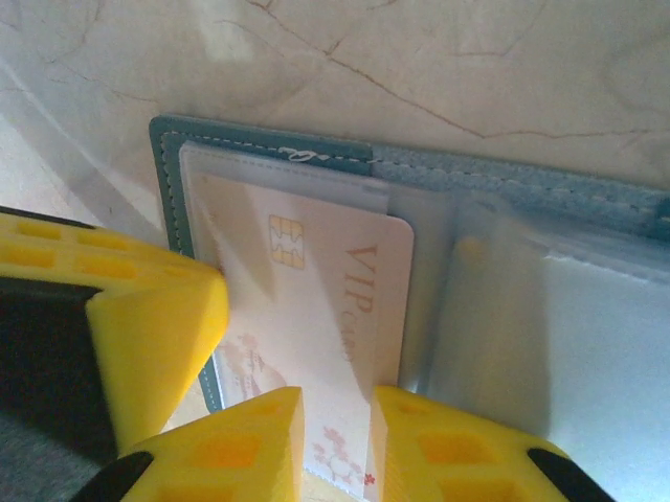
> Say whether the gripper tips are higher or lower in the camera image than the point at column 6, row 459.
In the camera image, the gripper tips appear higher than the point at column 6, row 459.
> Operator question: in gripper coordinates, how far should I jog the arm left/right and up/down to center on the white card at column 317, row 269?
To line the gripper up with the white card at column 317, row 269 in its own frame, it should move 0.2 inches to the left and 1.2 inches up.
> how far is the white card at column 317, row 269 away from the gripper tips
Measured from the fingertips, the white card at column 317, row 269 is 1.3 inches away.
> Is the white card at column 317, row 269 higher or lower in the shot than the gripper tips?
In the shot, the white card at column 317, row 269 appears higher than the gripper tips.
